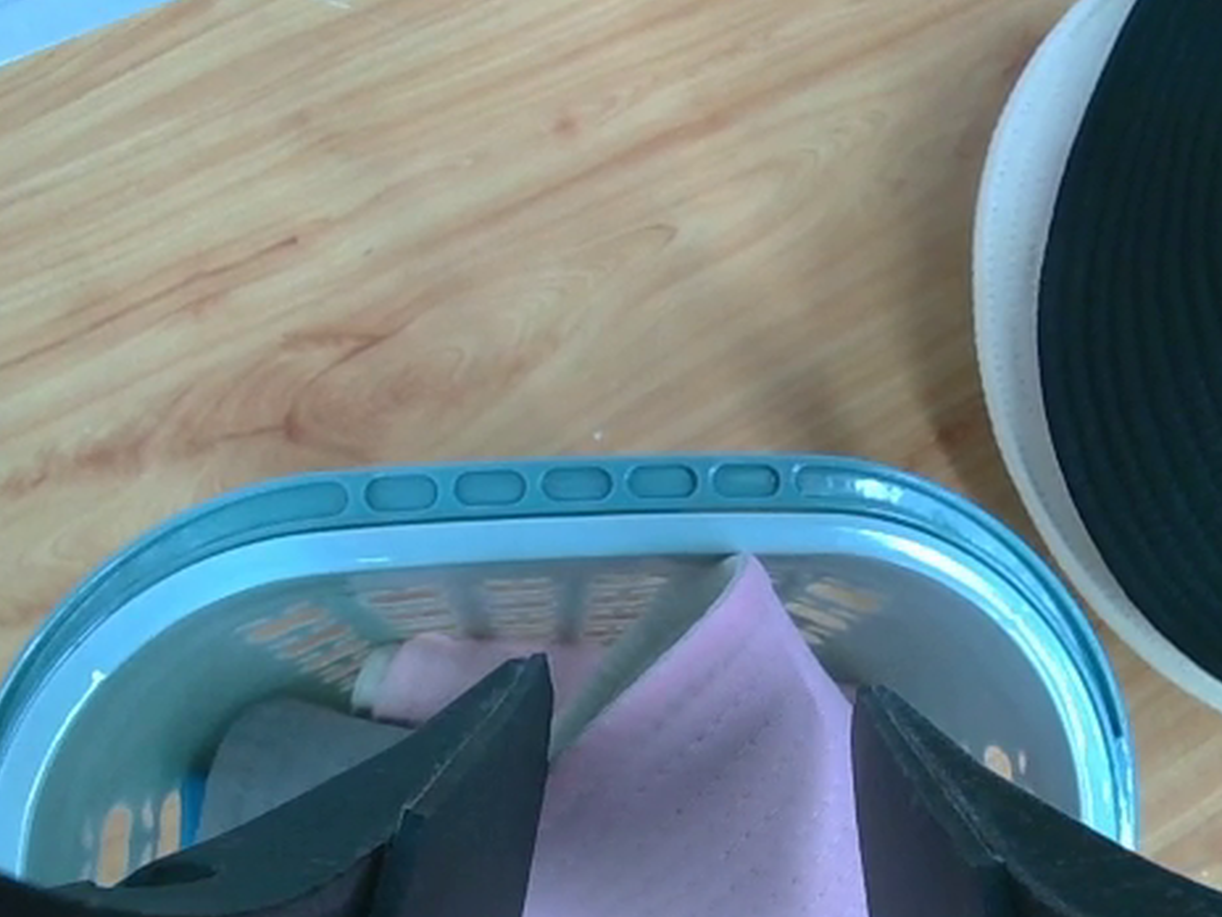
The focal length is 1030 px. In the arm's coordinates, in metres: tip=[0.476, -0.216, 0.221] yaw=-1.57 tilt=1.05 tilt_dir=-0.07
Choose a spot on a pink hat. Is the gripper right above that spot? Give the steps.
Pink hat: pixel (715, 794)
Going straight down, the gripper lands at: (688, 697)
Offset right in the image ≈ 0.006 m
Offset up in the image ≈ -0.015 m
Image right, in the arm's axes = (cos(yaw), sin(yaw)) = (cos(-1.57), sin(-1.57)) = (0.001, -1.000)
Image up, in the arm's axes = (-sin(yaw), cos(yaw)) = (1.000, 0.001)
Move = offset right * image right + offset up * image up = 0.006 * (0.001, -1.000) + (-0.015) * (1.000, 0.001) = (-0.015, -0.006) m
New position = tip + move = (0.476, -0.216) + (-0.015, -0.006) = (0.461, -0.222) m
Distance to move = sqrt((-0.015)^2 + (-0.006)^2) = 0.016 m
Lined up (within 0.02 m)? 0.016 < 0.02, so yes
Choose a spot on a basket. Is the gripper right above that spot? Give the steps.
Basket: pixel (559, 486)
Going straight down, the gripper lands at: (688, 697)
Offset right in the image ≈ -0.022 m
Offset up in the image ≈ 0.036 m
Image right, in the arm's axes = (cos(yaw), sin(yaw)) = (cos(-1.57), sin(-1.57)) = (0.001, -1.000)
Image up, in the arm's axes = (-sin(yaw), cos(yaw)) = (1.000, 0.001)
Move = offset right * image right + offset up * image up = -0.022 * (0.001, -1.000) + 0.036 * (1.000, 0.001) = (0.036, 0.022) m
New position = tip + move = (0.476, -0.216) + (0.036, 0.022) = (0.512, -0.194) m
Distance to move = sqrt(0.036^2 + 0.022^2) = 0.042 m
Lined up (within 0.02 m)? 0.042 >= 0.02, so no
